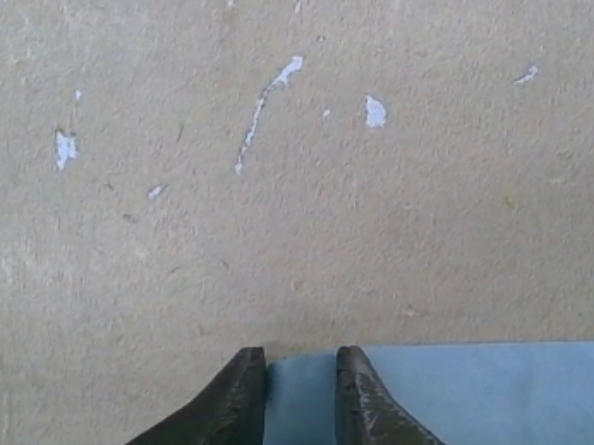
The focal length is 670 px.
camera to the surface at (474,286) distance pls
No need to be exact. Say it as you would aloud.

one hundred fifty-two millimetres

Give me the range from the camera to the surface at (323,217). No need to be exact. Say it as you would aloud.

one hundred fifty-four millimetres

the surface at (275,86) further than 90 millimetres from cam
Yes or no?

yes

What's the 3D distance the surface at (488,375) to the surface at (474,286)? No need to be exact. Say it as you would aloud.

twenty-one millimetres

